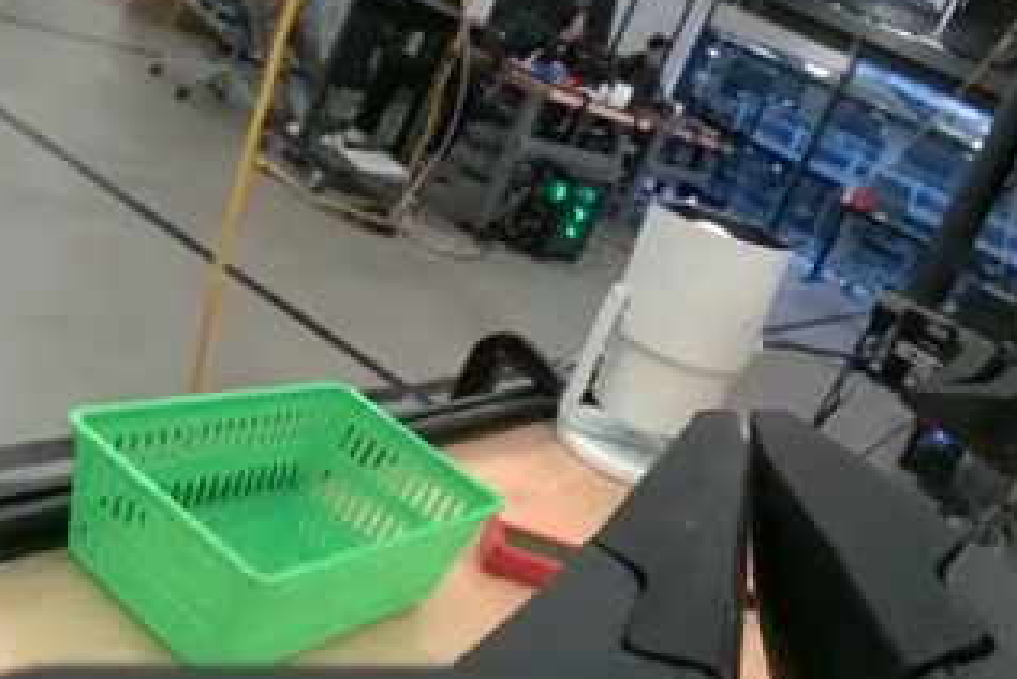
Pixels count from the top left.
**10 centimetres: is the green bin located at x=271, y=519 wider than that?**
yes

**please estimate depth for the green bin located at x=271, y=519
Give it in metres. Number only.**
0.470

